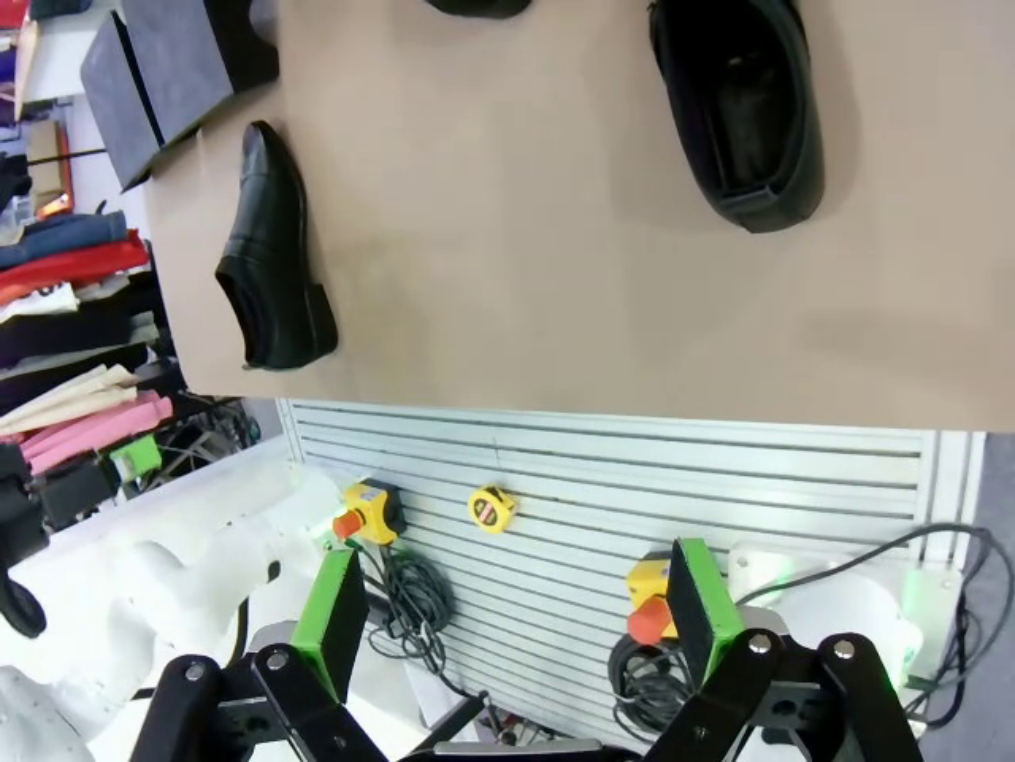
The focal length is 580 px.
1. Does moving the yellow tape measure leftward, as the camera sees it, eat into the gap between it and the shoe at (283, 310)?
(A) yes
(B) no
A
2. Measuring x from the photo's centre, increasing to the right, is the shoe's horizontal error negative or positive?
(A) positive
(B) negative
B
